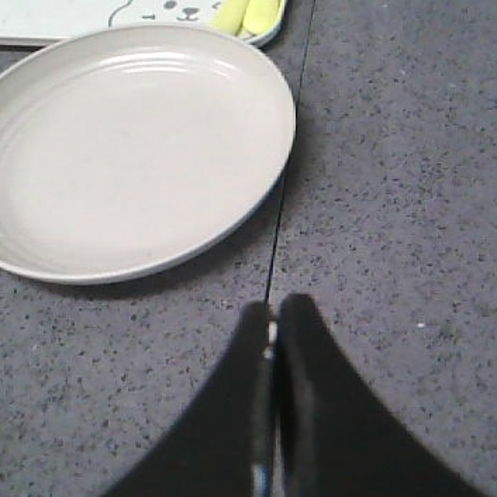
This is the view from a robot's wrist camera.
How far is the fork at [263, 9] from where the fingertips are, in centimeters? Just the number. 38.6
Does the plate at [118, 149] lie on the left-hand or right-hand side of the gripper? left
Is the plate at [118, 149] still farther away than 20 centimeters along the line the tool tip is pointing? yes
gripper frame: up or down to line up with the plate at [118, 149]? down
